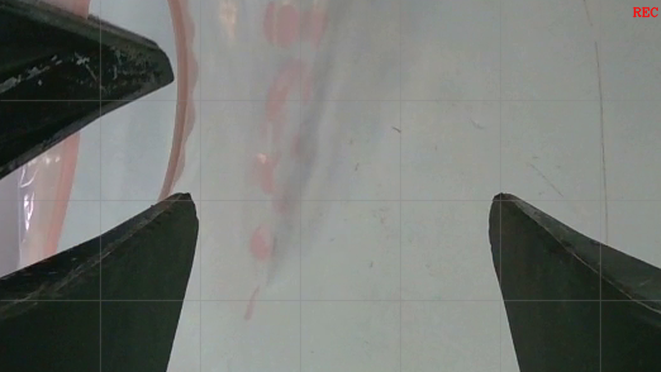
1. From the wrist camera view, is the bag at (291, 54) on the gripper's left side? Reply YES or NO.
YES
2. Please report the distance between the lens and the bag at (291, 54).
approx. 40.9 cm
